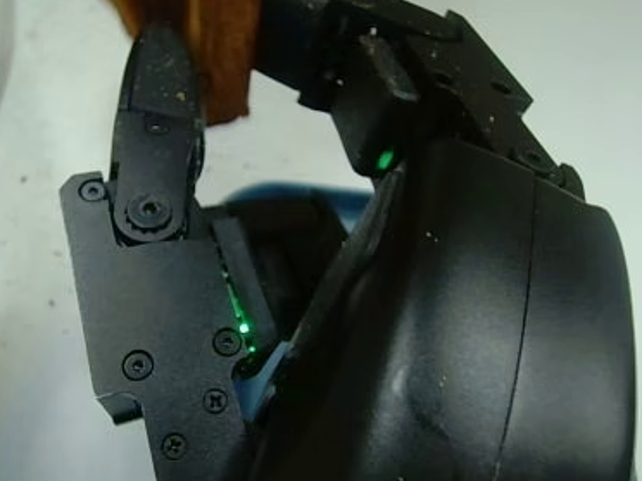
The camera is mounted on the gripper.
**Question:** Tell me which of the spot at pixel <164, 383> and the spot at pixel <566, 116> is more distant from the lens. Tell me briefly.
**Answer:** Looks like the spot at pixel <566, 116>.

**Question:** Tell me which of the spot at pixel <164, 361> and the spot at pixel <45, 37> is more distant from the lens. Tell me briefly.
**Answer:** Looks like the spot at pixel <45, 37>.

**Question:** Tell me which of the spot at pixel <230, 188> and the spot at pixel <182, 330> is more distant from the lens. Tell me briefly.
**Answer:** Looks like the spot at pixel <230, 188>.

